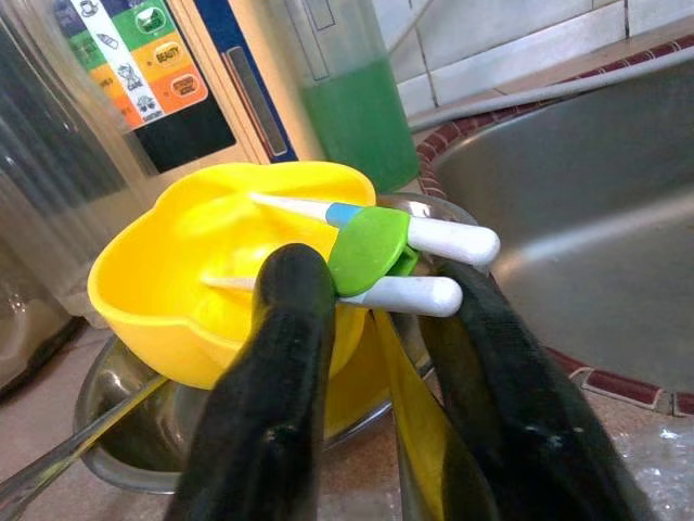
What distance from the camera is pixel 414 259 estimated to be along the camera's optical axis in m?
0.090

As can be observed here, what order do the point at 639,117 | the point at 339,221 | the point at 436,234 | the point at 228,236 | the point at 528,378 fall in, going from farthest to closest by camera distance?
the point at 639,117
the point at 228,236
the point at 339,221
the point at 436,234
the point at 528,378

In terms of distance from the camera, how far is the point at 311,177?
0.655 ft

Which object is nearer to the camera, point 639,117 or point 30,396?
point 30,396

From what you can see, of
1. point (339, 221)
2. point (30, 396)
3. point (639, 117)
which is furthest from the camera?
point (639, 117)

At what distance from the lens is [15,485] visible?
11.5 centimetres

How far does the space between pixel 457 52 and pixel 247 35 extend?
0.243 m

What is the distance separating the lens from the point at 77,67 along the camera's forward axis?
0.257 m

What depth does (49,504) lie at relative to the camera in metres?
0.165

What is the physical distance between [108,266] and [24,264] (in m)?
0.128

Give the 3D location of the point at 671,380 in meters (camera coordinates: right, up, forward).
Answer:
(0.213, -0.080, 0.288)

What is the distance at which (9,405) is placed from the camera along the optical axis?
23.9cm

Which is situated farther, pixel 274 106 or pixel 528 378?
pixel 274 106

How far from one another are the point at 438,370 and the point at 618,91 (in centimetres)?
38.0

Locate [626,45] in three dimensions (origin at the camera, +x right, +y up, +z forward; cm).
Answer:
(25.4, 19.9, 40.0)

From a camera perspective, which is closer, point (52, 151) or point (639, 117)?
point (52, 151)

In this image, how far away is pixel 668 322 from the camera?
0.324 meters

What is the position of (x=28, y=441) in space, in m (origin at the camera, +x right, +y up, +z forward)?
(-0.152, -0.086, 0.205)

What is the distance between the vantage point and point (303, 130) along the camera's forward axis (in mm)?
289

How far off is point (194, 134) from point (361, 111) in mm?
110

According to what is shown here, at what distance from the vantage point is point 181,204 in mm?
208

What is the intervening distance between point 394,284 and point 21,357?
0.248m

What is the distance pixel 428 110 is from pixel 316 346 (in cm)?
41.8
